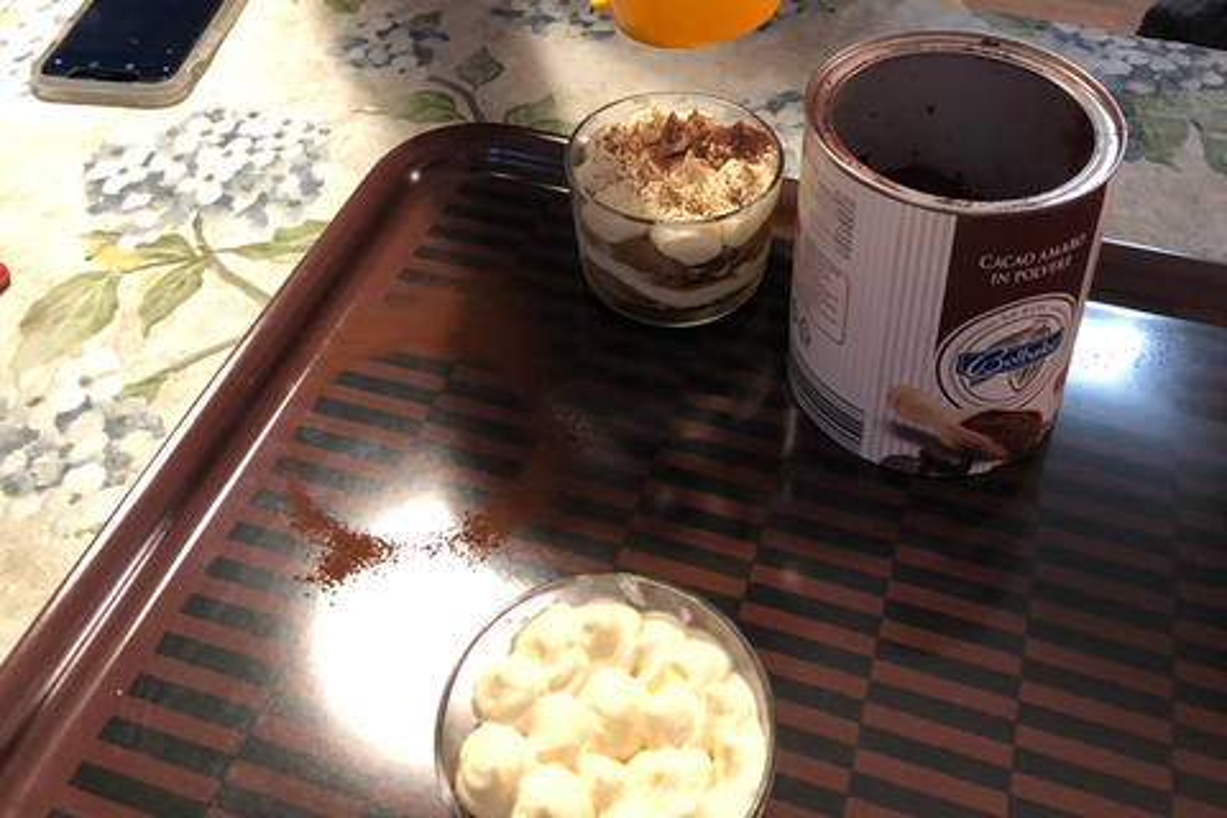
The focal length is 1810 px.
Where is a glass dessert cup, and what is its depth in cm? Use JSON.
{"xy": [673, 244], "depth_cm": 64.8}
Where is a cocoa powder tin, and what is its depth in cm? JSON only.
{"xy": [944, 246], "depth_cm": 56.0}
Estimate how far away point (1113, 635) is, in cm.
58.6
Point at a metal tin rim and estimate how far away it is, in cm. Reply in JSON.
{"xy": [982, 49], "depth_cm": 60.2}
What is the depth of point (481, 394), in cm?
66.4
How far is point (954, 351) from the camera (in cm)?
58.6
